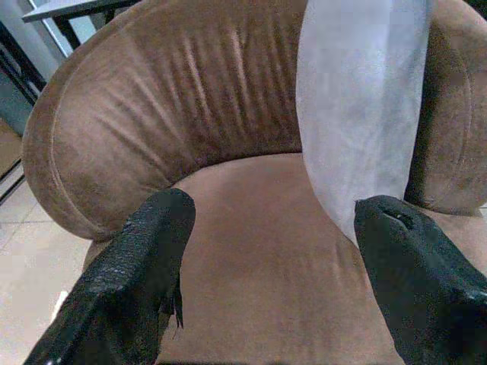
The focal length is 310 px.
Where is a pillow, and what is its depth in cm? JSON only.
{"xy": [362, 53], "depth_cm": 37.4}
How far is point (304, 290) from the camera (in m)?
0.486
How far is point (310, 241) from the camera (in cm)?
54.2
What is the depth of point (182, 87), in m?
0.669
